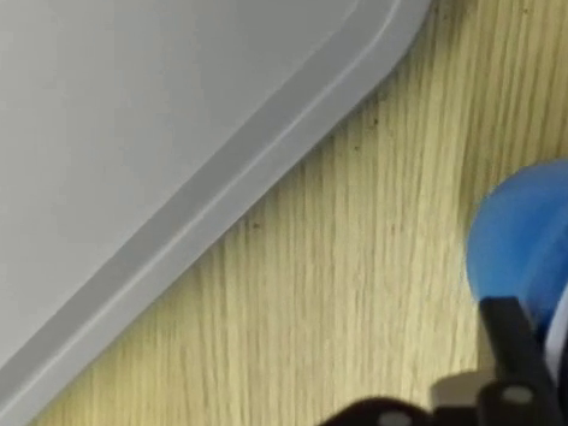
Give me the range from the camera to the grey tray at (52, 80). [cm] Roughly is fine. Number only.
29
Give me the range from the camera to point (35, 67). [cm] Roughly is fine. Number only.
29
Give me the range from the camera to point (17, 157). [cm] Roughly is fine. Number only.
30
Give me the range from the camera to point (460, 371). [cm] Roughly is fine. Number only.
30
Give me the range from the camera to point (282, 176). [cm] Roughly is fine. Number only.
28
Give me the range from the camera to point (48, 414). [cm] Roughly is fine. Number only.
32
